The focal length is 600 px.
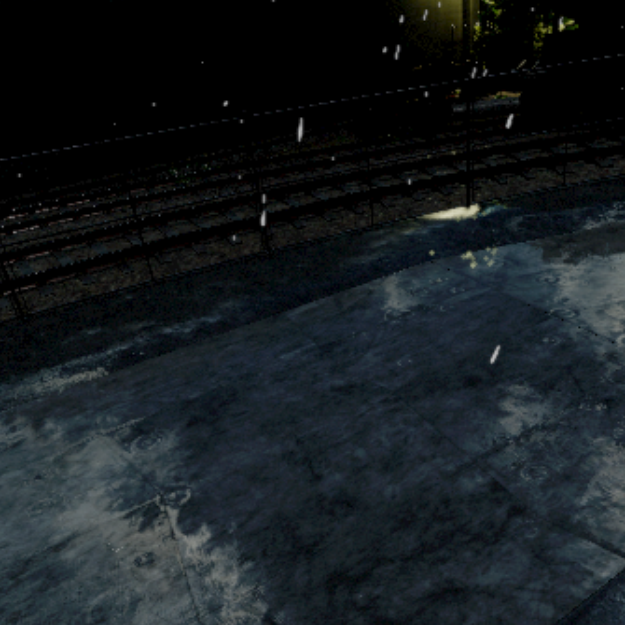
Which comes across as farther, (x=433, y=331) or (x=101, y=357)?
(x=101, y=357)

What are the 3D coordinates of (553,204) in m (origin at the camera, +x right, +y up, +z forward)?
(4.27, 1.83, 11.00)

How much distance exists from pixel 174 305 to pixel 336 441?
15.4ft

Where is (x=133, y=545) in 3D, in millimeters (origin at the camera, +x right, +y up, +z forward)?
(-1197, -1561, 3792)

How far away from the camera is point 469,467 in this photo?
13.5ft

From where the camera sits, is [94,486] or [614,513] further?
[94,486]

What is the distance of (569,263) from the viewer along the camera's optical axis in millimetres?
7613

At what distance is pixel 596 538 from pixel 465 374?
86.1 inches

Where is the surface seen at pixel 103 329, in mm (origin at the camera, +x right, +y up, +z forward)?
(-2810, -279, 8116)

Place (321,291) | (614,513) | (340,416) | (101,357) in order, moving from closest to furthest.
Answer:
(614,513)
(340,416)
(101,357)
(321,291)

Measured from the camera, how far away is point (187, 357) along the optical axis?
256 inches

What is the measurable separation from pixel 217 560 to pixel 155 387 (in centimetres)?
268

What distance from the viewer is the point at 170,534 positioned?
3.85 meters

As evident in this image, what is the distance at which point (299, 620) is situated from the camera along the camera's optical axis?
3.05 metres

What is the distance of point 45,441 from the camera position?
5224 millimetres

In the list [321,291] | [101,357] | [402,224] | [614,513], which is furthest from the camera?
[402,224]

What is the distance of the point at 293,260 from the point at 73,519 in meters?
6.37

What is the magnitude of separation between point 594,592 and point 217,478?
8.66 feet

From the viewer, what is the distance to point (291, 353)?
20.5 ft

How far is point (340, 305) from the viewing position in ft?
24.1

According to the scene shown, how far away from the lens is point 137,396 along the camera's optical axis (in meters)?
5.80

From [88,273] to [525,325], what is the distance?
701 centimetres

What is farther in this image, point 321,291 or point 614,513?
point 321,291
